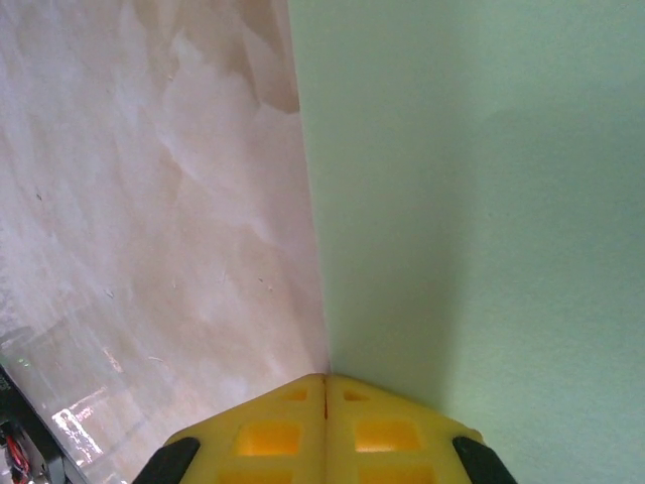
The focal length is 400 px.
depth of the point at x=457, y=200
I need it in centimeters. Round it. I'd estimate 6 centimeters.
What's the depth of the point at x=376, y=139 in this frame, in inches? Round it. Roughly 3 inches from the viewpoint.
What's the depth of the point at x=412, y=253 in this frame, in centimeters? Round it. The point at x=412, y=253 sits about 7 centimeters away.
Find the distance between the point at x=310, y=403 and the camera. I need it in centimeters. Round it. I'd say 8 centimeters.
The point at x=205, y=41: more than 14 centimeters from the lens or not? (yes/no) no
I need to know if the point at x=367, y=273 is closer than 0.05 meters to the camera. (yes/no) no
